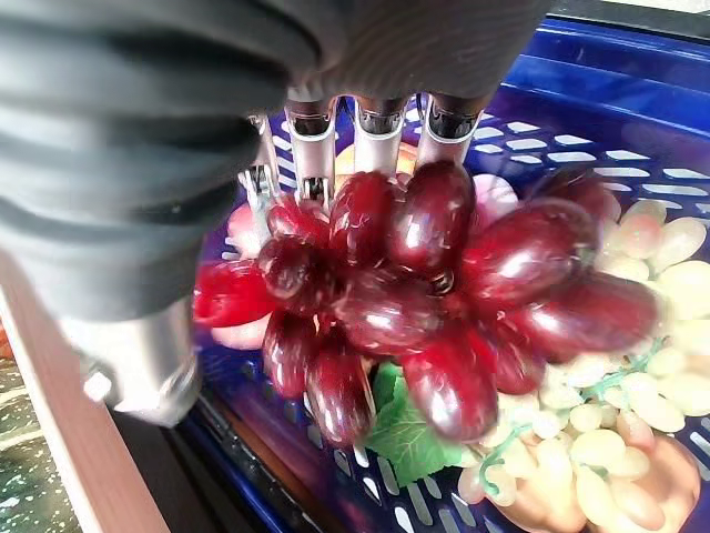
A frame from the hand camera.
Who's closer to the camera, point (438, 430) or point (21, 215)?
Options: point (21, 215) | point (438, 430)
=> point (21, 215)
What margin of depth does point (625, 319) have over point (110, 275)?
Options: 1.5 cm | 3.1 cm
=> 3.1 cm
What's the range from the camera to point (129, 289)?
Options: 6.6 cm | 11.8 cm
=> 6.6 cm
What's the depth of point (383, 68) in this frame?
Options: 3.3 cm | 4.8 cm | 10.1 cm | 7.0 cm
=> 7.0 cm
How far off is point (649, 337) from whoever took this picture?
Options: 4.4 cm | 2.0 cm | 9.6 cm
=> 9.6 cm
